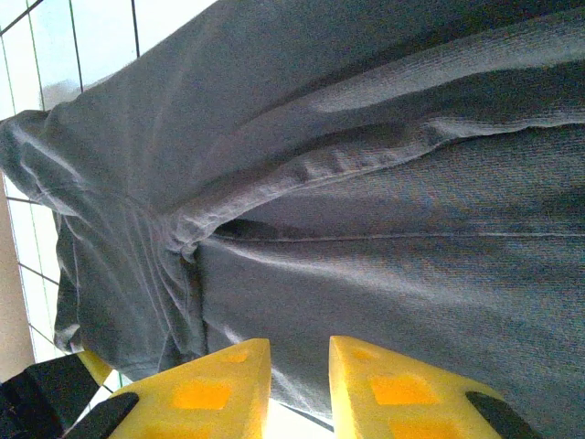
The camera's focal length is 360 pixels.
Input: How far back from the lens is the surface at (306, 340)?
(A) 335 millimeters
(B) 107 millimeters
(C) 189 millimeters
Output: C
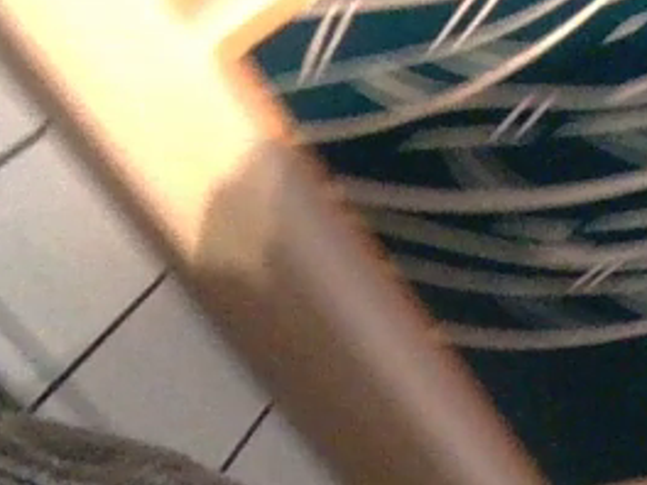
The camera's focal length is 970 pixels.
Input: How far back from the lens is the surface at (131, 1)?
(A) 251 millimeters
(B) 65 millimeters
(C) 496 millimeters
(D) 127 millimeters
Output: C
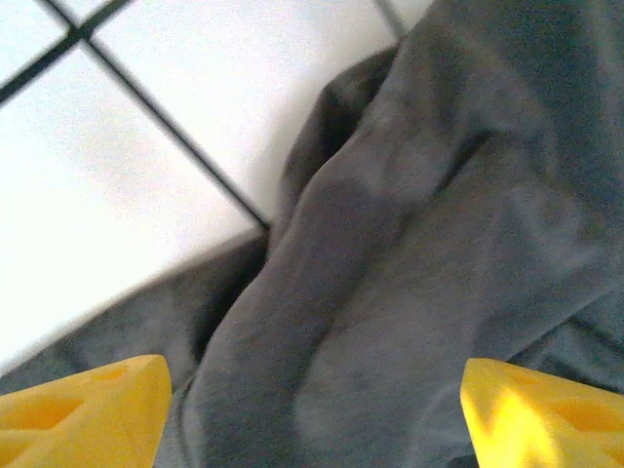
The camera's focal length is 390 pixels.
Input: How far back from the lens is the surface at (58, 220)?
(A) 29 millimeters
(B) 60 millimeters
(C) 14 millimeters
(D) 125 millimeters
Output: D
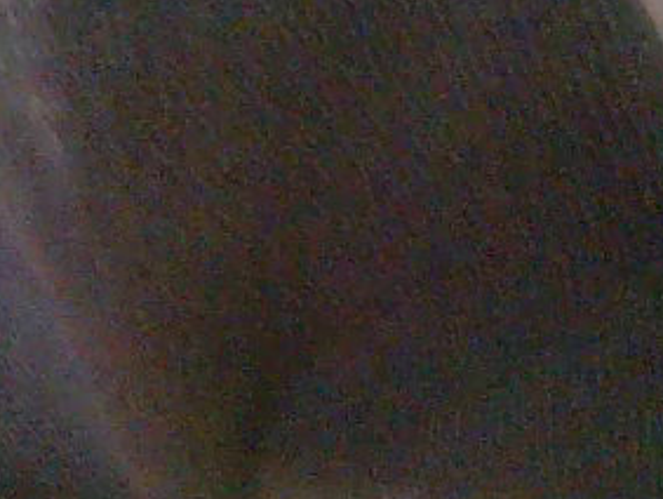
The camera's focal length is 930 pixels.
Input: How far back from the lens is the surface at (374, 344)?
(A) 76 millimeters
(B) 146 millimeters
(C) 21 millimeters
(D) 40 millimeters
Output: A
